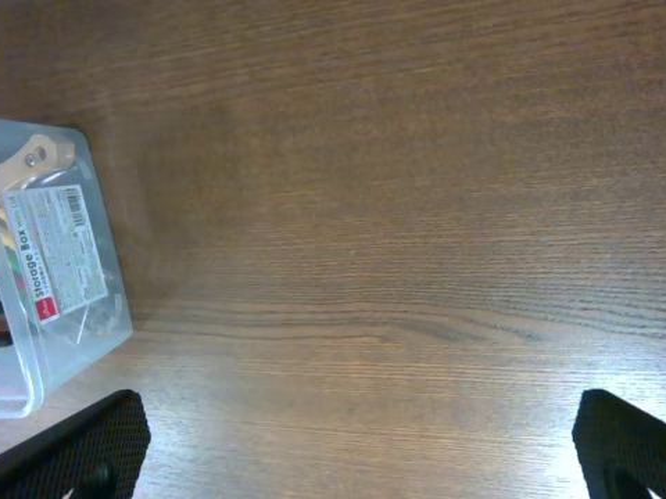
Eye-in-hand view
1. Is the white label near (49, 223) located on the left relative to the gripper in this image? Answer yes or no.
Yes.
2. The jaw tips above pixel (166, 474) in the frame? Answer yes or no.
Yes.
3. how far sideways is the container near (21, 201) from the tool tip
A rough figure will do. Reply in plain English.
Something like 0.20 m left.
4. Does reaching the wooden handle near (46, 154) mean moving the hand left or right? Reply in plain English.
Left, as far as I can tell.
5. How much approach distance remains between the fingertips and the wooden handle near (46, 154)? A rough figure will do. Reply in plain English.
Looks like 0.22 m.
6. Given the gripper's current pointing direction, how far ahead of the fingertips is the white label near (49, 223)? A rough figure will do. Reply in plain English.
0.19 m forward.
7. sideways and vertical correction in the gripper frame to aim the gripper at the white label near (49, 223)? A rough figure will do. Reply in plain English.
Shift 0.19 m left and 0.03 m down.
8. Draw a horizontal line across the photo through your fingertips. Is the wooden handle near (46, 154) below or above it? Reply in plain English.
The wooden handle near (46, 154) appears above the fingertips in the photo.
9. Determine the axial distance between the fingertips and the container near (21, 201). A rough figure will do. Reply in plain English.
Approximately 0.18 m.
